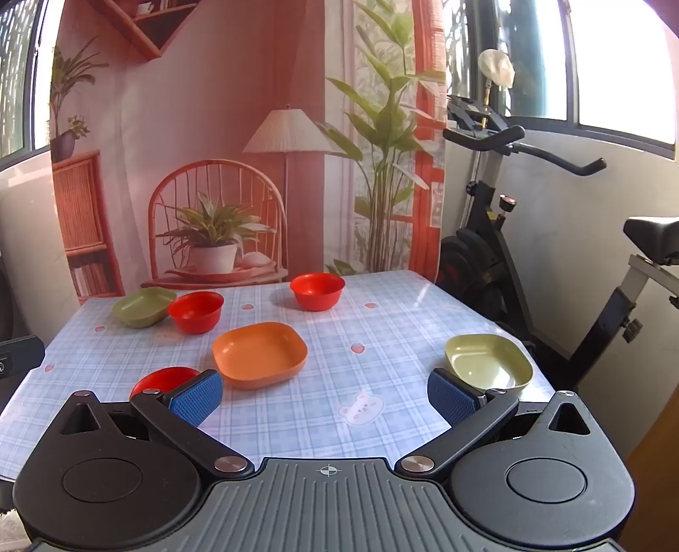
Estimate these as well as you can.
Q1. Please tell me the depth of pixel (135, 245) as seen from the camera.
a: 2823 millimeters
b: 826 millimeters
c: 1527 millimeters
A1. b

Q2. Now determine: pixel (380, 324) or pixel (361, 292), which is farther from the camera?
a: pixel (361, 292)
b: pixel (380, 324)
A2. a

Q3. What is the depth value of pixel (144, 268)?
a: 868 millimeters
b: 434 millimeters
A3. a

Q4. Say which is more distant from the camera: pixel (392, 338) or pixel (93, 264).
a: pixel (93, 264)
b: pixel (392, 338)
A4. a

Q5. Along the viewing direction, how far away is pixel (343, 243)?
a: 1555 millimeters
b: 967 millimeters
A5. b

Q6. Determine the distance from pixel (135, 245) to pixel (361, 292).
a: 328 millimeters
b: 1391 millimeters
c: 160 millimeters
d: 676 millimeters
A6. d

